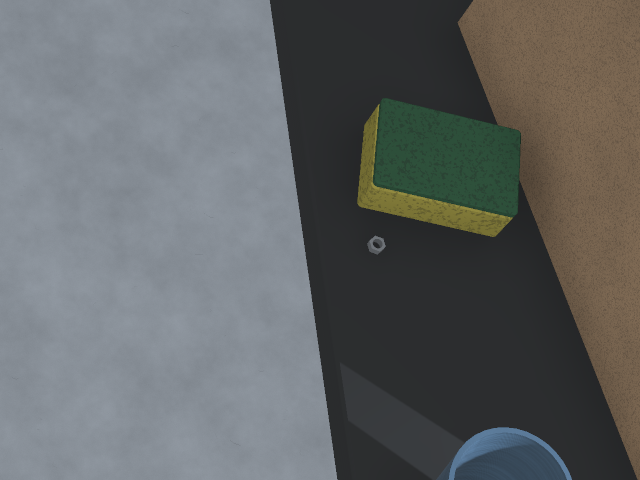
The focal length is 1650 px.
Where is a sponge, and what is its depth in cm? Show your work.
Location: (439, 168)
Endpoints: (362, 149), (518, 185)
Apparent size = √((518 − 362)² + (185 − 149)²) = 160 px
True size ≈ 10.2 cm
Distance = focal length × true size / apparent size = 1650 × 10.2 / 160 = 105.2 cm
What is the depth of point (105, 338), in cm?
186.0
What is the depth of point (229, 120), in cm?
202.4
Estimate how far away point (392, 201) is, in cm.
104.5
